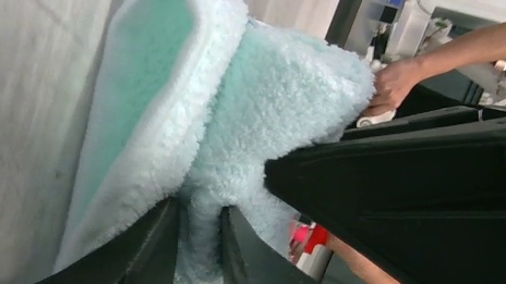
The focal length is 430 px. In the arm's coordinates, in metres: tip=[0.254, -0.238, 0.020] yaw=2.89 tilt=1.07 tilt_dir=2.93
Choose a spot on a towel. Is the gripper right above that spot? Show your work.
Towel: pixel (245, 91)
Spot straight below the gripper: (169, 198)
Error right in the image ≈ 0.023 m
Error up in the image ≈ 0.038 m
Image right, in the arm's axes = (cos(yaw), sin(yaw)) = (cos(2.89), sin(2.89)) = (-0.969, 0.249)
Image up, in the arm's axes = (-sin(yaw), cos(yaw)) = (-0.249, -0.969)
Move = error right × image right + error up × image up = 0.023 × (-0.969, 0.249) + 0.038 × (-0.249, -0.969) = (-0.032, -0.031) m
Goal = tip + move = (0.254, -0.238) + (-0.032, -0.031) = (0.222, -0.269) m
Length of the move = √((-0.032)² + (-0.031)²) = 0.045 m
Lined up (within 0.02 m)? 0.045 ≥ 0.02, so no
